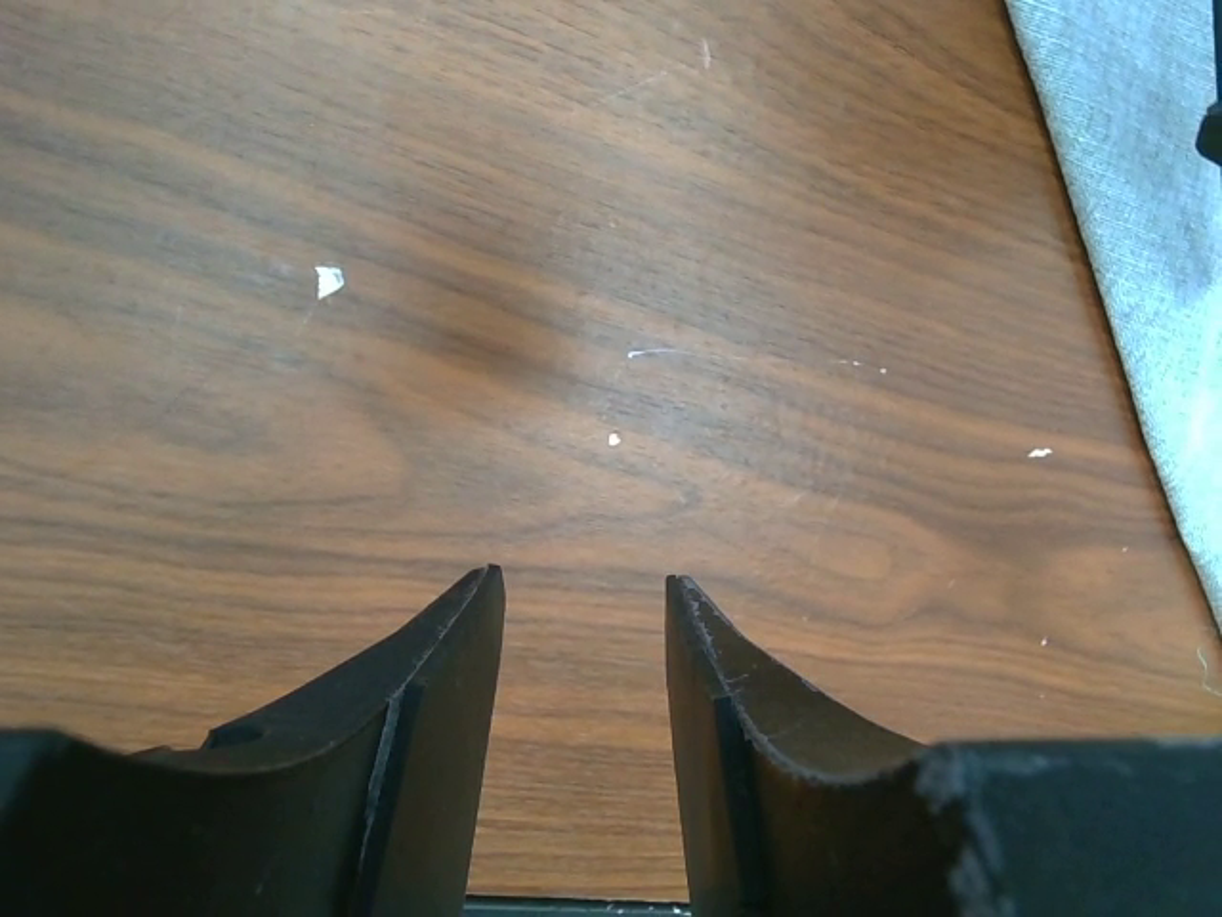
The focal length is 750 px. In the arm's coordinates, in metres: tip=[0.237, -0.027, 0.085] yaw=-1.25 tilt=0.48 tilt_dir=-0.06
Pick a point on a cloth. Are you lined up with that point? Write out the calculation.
Cloth: at (1121, 67)
Where the gripper would land: (541, 450)
Error right in the image ≈ 0.162 m
Error up in the image ≈ 0.103 m
Image right, in the arm's axes = (cos(yaw), sin(yaw)) = (cos(-1.25), sin(-1.25)) = (0.315, -0.949)
Image up, in the arm's axes = (-sin(yaw), cos(yaw)) = (0.949, 0.315)
Move = error right × image right + error up × image up = 0.162 × (0.315, -0.949) + 0.103 × (0.949, 0.315) = (0.149, -0.121) m
Target = tip + move = (0.237, -0.027) + (0.149, -0.121) = (0.386, -0.148) m
Distance to move = √(0.149² + (-0.121)²) = 0.192 m
Lined up (within 0.02 m)? 0.192 ≥ 0.02, so no
